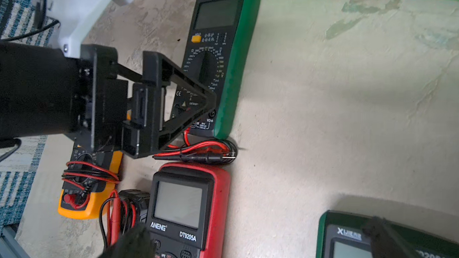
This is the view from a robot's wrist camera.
The green-edged multimeter near (226, 10) is out of line with the gripper, and to fix that it must be moved in the image to the right.
For the green-edged multimeter near (226, 10) versus the red multimeter near (190, 187) in the camera frame, the vertical direction is up.
Horizontal side of the orange multimeter near (89, 178) where the fingertips appear: right
Which way the red multimeter near (190, 187) moves to reach the orange multimeter near (89, 178), left or right in the image: left.
For the green-edged multimeter near (226, 10) versus the orange multimeter near (89, 178) in the camera frame, the vertical direction is up.
